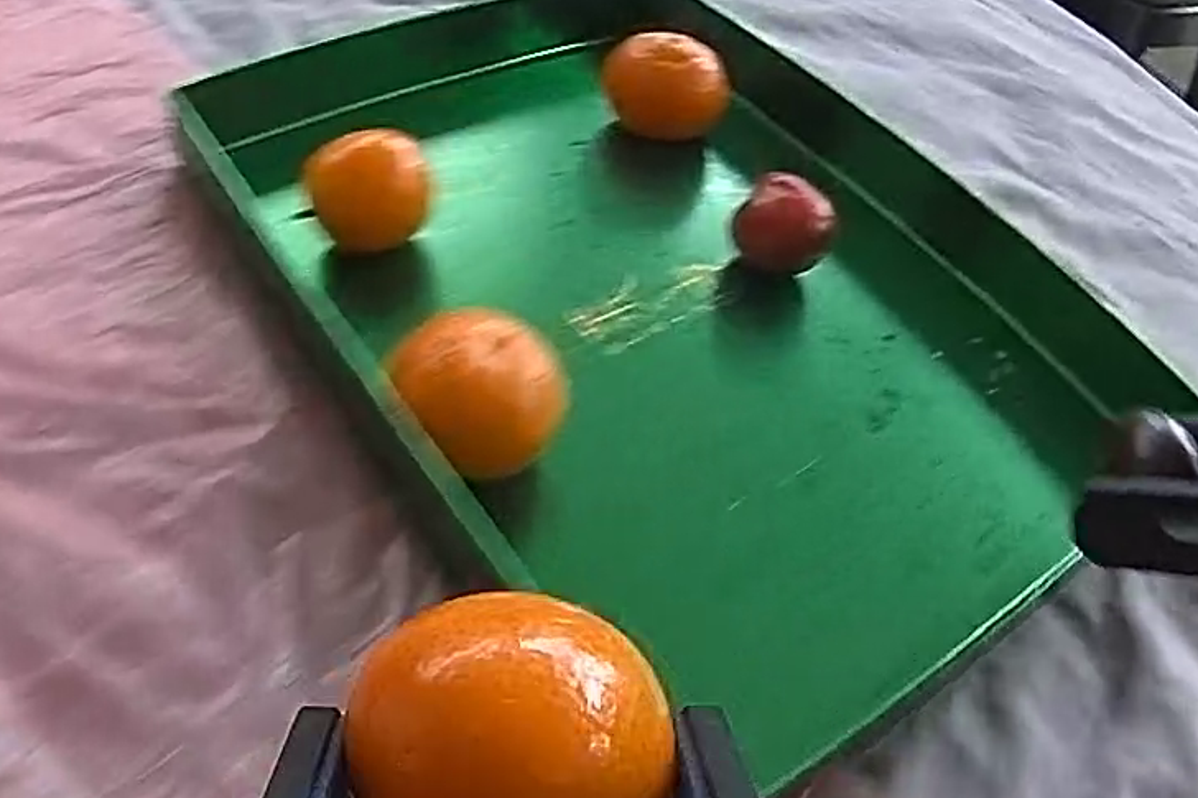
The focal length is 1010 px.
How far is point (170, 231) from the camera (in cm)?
31.7
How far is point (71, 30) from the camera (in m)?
0.391
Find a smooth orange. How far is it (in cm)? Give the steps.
Location: (372, 178)
Endpoints: (314, 210), (428, 172)
Span in the image = √((428 - 314)² + (210 - 172)²) = 120 px
Physical span ≈ 3.7 cm
Depth = focal length × physical span / span in the image = 1010 × 3.7 / 120 = 31.1 cm
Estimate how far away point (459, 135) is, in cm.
36.0
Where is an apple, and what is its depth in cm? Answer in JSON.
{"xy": [784, 229], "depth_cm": 30.3}
